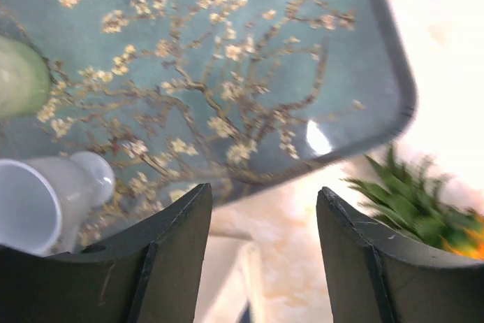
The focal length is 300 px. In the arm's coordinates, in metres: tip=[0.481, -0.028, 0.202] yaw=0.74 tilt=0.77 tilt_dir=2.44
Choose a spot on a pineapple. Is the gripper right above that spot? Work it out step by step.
Pineapple: pixel (452, 228)
Spot straight below the gripper: (281, 155)
Offset right in the image ≈ 0.150 m
Offset up in the image ≈ -0.054 m
Image right, in the arm's axes = (cos(yaw), sin(yaw)) = (cos(0.74), sin(0.74)) = (0.738, 0.674)
Image up, in the arm's axes = (-sin(yaw), cos(yaw)) = (-0.674, 0.738)
Move = offset right × image right + offset up × image up = 0.150 × (0.738, 0.674) + (-0.054) × (-0.674, 0.738) = (0.147, 0.061) m
Target = tip + move = (0.481, -0.028) + (0.147, 0.061) = (0.628, 0.033) m
Length of the move = √(0.147² + 0.061²) = 0.159 m
Lined up (within 0.02 m)? 0.159 ≥ 0.02, so no
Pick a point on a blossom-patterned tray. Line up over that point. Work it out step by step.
Blossom-patterned tray: pixel (228, 85)
Spot straight below the gripper: (281, 155)
Offset right in the image ≈ -0.054 m
Offset up in the image ≈ 0.073 m
Image right, in the arm's axes = (cos(yaw), sin(yaw)) = (cos(0.74), sin(0.74)) = (0.738, 0.674)
Image up, in the arm's axes = (-sin(yaw), cos(yaw)) = (-0.674, 0.738)
Move = offset right × image right + offset up × image up = -0.054 × (0.738, 0.674) + 0.073 × (-0.674, 0.738) = (-0.089, 0.017) m
Target = tip + move = (0.481, -0.028) + (-0.089, 0.017) = (0.392, -0.011) m
Length of the move = √((-0.089)² + 0.017²) = 0.091 m
Lined up to begin with (within 0.02 m)? 0.091 ≥ 0.02, so no
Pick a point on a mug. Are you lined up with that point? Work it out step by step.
Mug: pixel (33, 197)
Spot straight below the gripper: (281, 155)
Offset right in the image ≈ -0.219 m
Offset up in the image ≈ -0.033 m
Image right, in the arm's axes = (cos(yaw), sin(yaw)) = (cos(0.74), sin(0.74)) = (0.738, 0.674)
Image up, in the arm's axes = (-sin(yaw), cos(yaw)) = (-0.674, 0.738)
Move = offset right × image right + offset up × image up = -0.219 × (0.738, 0.674) + (-0.033) × (-0.674, 0.738) = (-0.139, -0.172) m
Target = tip + move = (0.481, -0.028) + (-0.139, -0.172) = (0.342, -0.200) m
Length of the move = √((-0.139)² + (-0.172)²) = 0.221 m
Lined up (within 0.02 m)? 0.221 ≥ 0.02, so no
